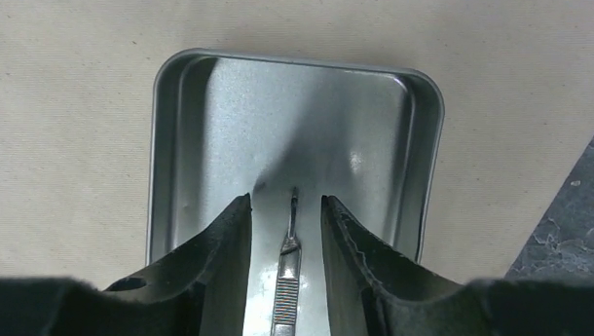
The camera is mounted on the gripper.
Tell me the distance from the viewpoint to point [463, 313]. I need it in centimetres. 3.5 cm.
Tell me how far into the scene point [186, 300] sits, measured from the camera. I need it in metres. 0.061 m.
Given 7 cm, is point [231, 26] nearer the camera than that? Nope.
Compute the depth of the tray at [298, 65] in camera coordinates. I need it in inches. 5.9 in.
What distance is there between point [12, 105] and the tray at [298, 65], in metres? 0.105 m.
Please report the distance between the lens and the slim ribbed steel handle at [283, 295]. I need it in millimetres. 168 mm.
